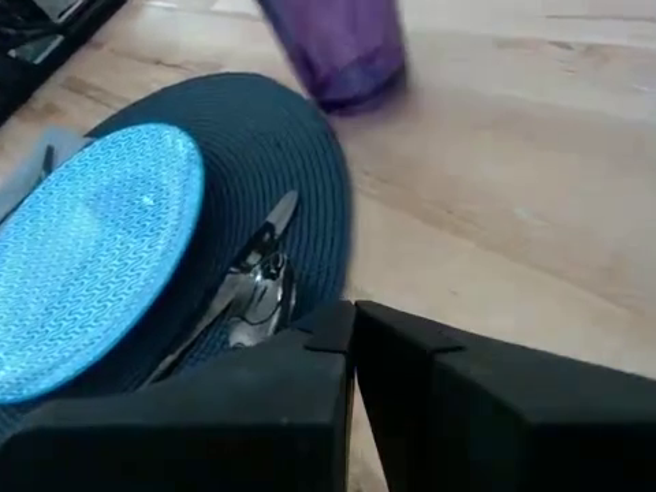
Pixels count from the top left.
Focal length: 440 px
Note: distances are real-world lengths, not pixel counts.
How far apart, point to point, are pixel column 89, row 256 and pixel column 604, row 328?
Around 312 millimeters.
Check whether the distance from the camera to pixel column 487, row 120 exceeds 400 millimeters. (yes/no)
No.
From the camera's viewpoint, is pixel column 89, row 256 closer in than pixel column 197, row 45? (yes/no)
Yes.
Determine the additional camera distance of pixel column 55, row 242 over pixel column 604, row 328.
by 157 millimeters
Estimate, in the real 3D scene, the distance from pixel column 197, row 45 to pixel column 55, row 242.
Estimated: 242 millimeters.
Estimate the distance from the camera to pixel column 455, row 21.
319 millimeters.
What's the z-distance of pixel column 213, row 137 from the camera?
Depth: 351 millimeters.
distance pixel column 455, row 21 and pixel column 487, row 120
Around 104 millimeters.
